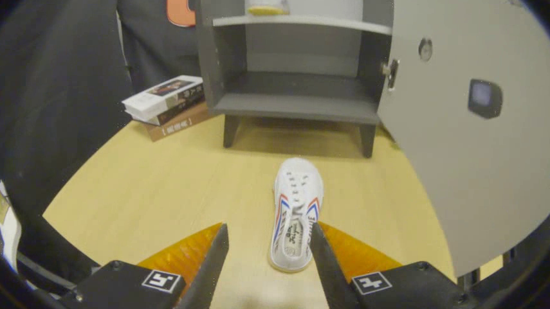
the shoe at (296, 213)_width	7 cm
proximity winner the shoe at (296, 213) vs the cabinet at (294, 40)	the shoe
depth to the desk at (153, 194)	37 cm
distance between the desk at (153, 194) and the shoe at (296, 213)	28 cm
